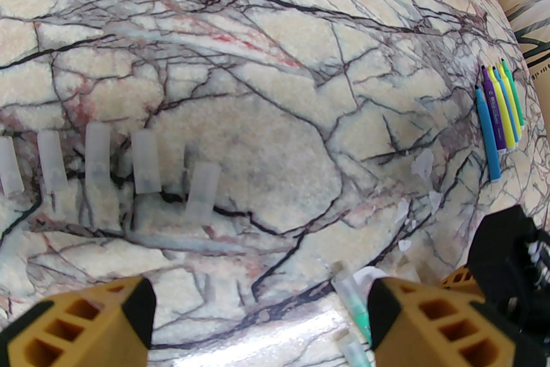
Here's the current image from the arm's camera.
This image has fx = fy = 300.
Query: Spin the picture half a turn in its own plane. Which side of the pen cap at 12,185 is the blue pen at 481,105 on then, right or left?
A: left B: right
Result: A: left
Query: In a depth visualization where nearer surfaces are drawn brighter, which would appear darker, the pen cap at 12,185 or the blue pen at 481,105?
A: the blue pen B: the pen cap
Result: A: the blue pen
Query: Suppose the pen cap at 12,185 leans over sideways onto the blue pen at 481,105. Which side of the pen cap at 12,185 should be propped, right or left, camera's view?
A: left B: right
Result: B: right
Query: Suppose a depth-based mist overlay is applied to the picture. Which of the yellow pen at 509,134 or the pen cap at 12,185 would be hidden more by the mist?
A: the yellow pen B: the pen cap
Result: A: the yellow pen
Query: If this photo were flipped left-to-right, on which side would the yellow pen at 509,134 appear, right or left?
A: right B: left
Result: B: left
Query: Would turning the camera right reduce the error in centring the yellow pen at 509,134?
A: no B: yes
Result: B: yes
